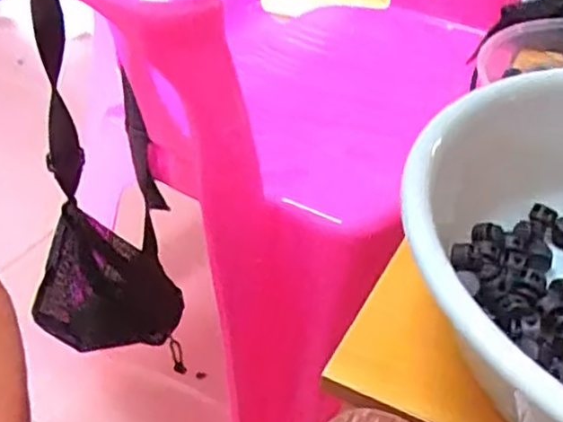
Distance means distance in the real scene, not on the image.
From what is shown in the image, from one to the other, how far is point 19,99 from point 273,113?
85.8 cm

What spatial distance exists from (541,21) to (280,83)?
38.8 centimetres

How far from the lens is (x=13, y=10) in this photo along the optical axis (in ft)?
5.494

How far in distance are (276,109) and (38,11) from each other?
19.06 inches

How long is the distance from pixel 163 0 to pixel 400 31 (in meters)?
0.497

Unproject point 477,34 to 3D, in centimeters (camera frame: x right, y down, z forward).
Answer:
(24.7, -22.3, 87.6)

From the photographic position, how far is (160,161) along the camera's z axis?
695 millimetres

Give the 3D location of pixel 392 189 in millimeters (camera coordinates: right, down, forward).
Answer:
(141, -27, 886)

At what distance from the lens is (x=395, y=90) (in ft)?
2.819

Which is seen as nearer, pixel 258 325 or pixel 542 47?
pixel 258 325

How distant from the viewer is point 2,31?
166.0 cm

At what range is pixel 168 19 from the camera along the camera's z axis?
49.6 cm

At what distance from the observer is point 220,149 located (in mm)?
529

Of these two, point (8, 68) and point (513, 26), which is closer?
point (513, 26)

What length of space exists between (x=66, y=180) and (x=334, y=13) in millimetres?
564

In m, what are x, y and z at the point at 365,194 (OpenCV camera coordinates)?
(0.109, -0.022, 0.915)

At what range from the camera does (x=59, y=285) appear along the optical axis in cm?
66.5

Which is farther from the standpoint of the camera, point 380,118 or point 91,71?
point 380,118

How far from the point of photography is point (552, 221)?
463mm

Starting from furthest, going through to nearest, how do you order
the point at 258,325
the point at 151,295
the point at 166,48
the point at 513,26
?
the point at 151,295, the point at 513,26, the point at 258,325, the point at 166,48

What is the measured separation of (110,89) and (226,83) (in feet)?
0.980

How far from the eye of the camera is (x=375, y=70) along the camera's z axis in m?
0.898

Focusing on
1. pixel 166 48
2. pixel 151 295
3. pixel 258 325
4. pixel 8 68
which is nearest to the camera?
pixel 166 48
